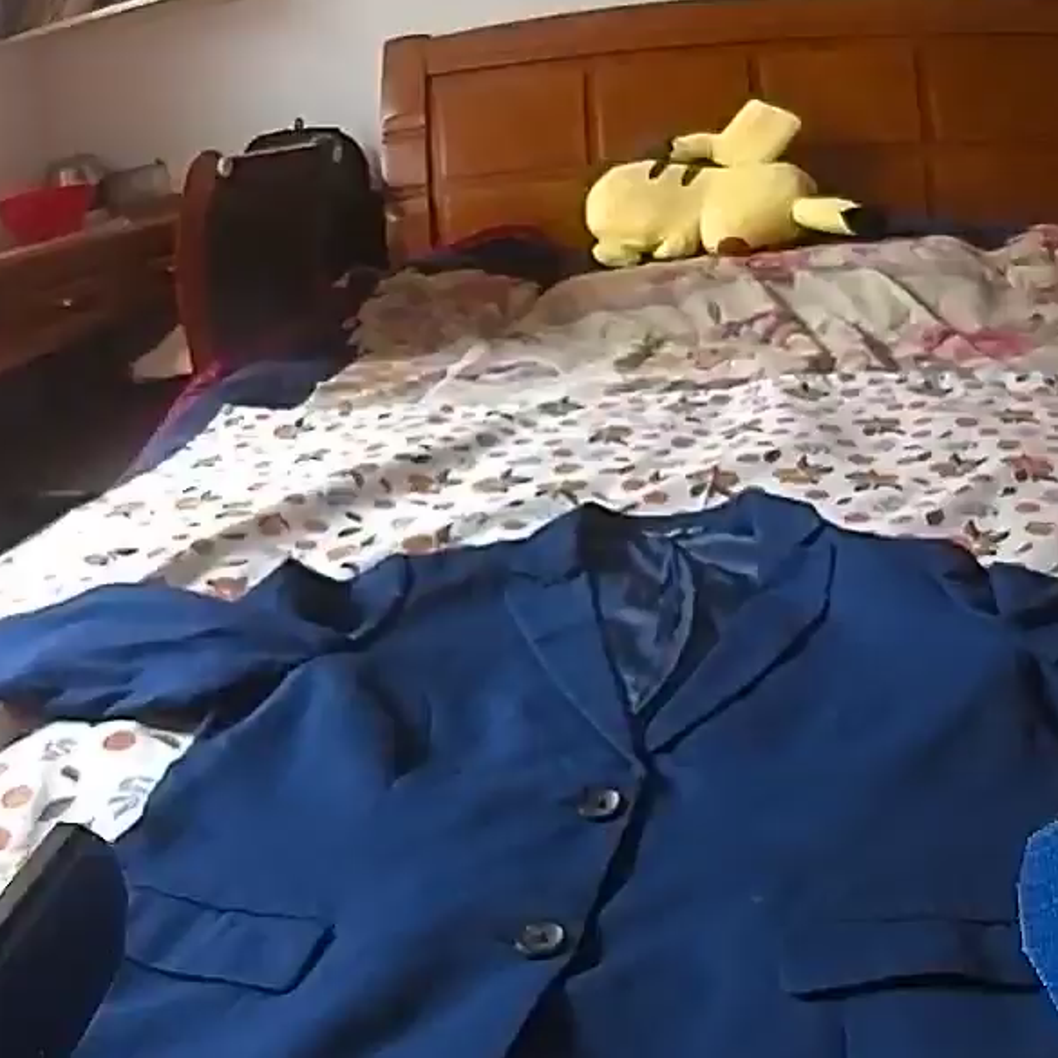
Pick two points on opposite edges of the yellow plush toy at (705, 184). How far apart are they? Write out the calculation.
Actual size: about 37.9 cm
Endpoints: (587, 207), (798, 167)
Apparent size = sqrt((798 - 587)^2 + (207 - 167)^2) = 215 px
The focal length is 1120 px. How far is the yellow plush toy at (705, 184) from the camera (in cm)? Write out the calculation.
Depth = focal length * actual size / apparent size = 1120 * 37.9 / 215 = 197.4 cm
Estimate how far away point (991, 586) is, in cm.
65.5
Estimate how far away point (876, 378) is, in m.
1.224
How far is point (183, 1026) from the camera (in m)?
0.385
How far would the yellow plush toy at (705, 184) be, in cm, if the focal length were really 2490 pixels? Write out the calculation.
Depth = focal length * actual size / apparent size = 2490 * 37.9 / 215 = 438.9 cm
